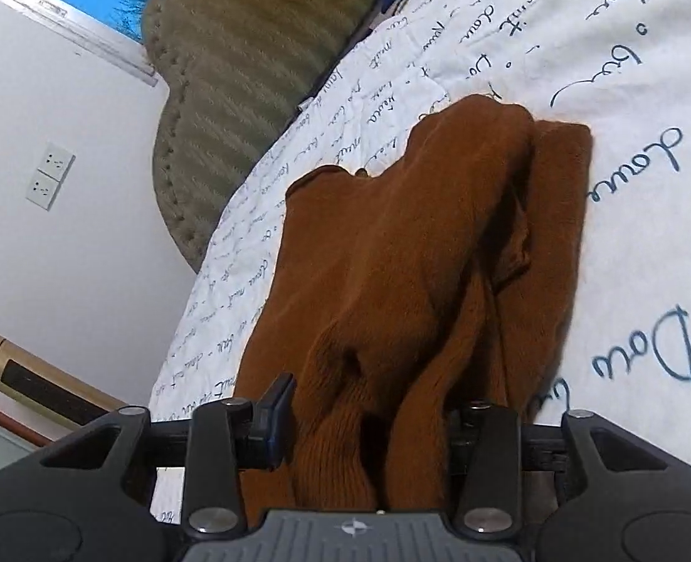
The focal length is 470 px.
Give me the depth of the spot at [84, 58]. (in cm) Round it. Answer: About 104 cm
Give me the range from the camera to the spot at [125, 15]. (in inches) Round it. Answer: About 42 in
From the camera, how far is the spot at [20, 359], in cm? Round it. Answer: About 95 cm
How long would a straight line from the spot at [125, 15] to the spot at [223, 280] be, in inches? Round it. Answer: About 40 in
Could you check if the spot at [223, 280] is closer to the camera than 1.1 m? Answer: Yes
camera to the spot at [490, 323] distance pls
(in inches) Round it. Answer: About 5 in
